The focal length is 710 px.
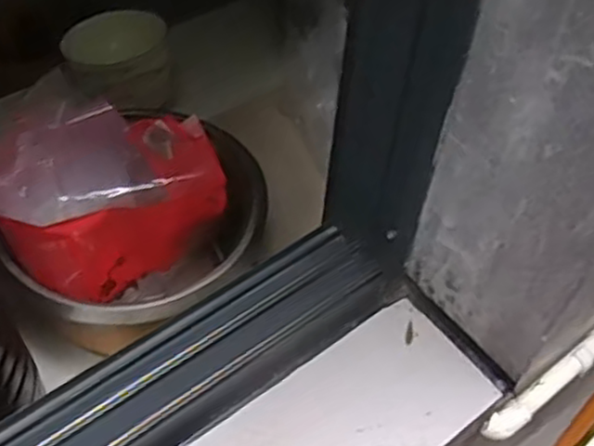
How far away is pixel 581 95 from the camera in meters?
0.440

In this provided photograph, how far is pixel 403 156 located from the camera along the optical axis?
1.897 feet

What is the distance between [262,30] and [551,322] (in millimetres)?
751

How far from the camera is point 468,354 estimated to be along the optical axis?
0.645m

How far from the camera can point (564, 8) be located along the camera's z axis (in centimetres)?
42.1

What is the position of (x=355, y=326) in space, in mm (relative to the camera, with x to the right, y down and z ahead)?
(53, 95, 648)

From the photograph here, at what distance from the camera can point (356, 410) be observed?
0.600 meters

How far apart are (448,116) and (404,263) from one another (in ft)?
0.566

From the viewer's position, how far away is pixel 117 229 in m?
0.674

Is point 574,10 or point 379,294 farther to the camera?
point 379,294

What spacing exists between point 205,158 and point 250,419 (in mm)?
338

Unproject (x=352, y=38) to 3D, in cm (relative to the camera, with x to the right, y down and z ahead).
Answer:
(4.1, -13.6, 54.3)

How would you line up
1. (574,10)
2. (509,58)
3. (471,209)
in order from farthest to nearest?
1. (471,209)
2. (509,58)
3. (574,10)

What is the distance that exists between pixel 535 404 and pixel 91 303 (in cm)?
42.4

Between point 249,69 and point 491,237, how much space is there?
26.82 inches

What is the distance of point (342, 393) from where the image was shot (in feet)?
1.998

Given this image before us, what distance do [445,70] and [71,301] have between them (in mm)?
399

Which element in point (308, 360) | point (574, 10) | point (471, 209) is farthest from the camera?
point (308, 360)

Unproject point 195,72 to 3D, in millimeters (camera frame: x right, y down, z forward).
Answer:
(-172, -252, 1207)

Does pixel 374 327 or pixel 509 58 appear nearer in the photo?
pixel 509 58

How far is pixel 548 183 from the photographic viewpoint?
49.2cm

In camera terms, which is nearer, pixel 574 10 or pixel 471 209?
pixel 574 10

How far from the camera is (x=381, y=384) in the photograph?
0.616m
